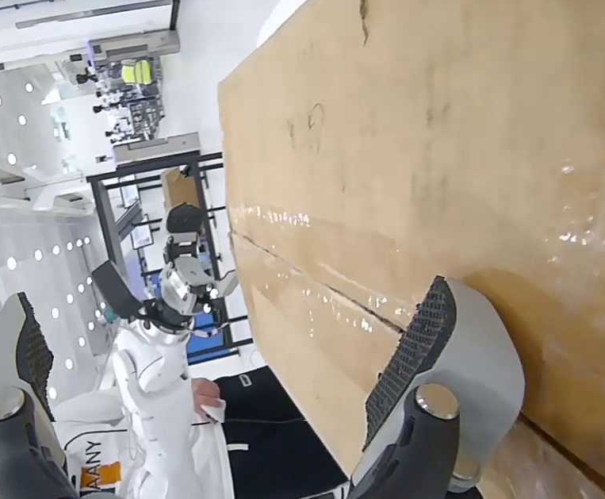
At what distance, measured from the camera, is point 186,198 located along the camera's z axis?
138.0 centimetres

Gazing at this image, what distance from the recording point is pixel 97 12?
11.691 ft

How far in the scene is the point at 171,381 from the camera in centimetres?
54.4

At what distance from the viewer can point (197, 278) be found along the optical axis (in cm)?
47.7

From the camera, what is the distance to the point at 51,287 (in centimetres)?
570.1

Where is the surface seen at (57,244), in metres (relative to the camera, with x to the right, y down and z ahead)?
(-4.224, -0.110, 5.862)

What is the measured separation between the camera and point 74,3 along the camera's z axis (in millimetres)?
3466

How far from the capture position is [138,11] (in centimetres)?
378.8

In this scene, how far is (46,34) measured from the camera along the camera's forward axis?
347.0 centimetres

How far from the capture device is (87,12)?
3.517m

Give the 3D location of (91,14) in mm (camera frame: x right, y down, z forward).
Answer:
(-2106, -2377, 3538)

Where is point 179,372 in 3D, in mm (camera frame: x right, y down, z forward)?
(-191, 186, 547)
